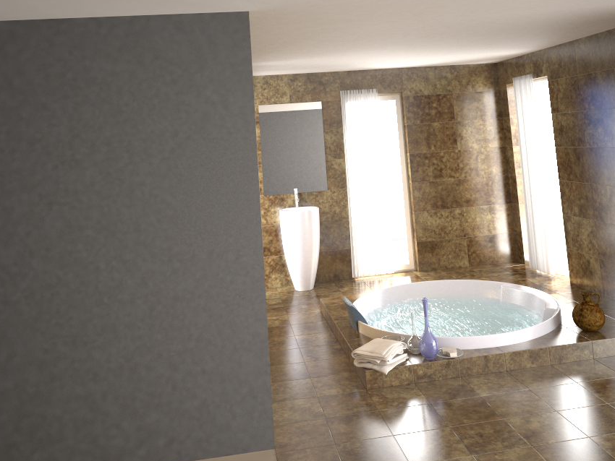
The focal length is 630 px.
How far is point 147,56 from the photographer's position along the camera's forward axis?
11.6ft

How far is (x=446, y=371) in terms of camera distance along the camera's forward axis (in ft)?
15.4

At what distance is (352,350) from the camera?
5010 mm

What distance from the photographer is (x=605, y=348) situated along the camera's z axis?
15.8ft

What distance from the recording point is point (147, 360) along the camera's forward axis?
377cm

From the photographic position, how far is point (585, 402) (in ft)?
13.7

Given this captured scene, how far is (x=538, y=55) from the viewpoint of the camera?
669 centimetres

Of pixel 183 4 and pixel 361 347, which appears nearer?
pixel 183 4

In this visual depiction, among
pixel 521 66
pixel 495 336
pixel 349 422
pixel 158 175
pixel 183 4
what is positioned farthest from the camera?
pixel 521 66

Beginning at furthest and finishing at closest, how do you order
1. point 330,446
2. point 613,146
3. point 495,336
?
point 613,146 > point 495,336 > point 330,446

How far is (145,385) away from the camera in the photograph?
3784 mm

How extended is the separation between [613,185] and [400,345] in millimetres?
2704

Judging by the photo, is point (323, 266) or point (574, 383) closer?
point (574, 383)

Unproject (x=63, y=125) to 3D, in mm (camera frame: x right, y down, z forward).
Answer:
(-1382, -585, 3526)

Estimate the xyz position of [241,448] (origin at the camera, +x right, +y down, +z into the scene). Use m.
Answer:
(-0.37, 1.17, 3.90)

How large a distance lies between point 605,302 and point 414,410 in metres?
2.85

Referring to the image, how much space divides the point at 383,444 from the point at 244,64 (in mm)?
2268

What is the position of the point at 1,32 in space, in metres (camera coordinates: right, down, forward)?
(-1.74, -1.10, 3.41)

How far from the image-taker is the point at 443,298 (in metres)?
6.37

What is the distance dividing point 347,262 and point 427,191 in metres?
1.30

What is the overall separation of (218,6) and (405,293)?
386 cm

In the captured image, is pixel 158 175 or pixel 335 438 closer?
pixel 158 175

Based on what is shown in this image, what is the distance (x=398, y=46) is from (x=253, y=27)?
1921 millimetres
